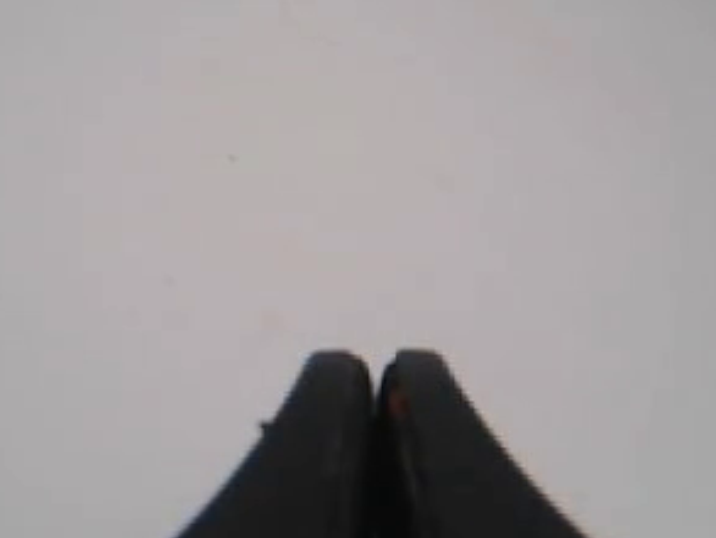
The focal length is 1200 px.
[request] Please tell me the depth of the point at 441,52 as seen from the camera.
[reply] Around 52.4 centimeters.
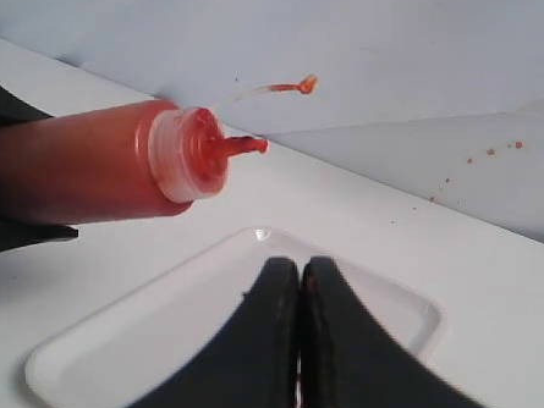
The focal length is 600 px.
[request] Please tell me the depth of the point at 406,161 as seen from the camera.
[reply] Around 68.7 centimeters.
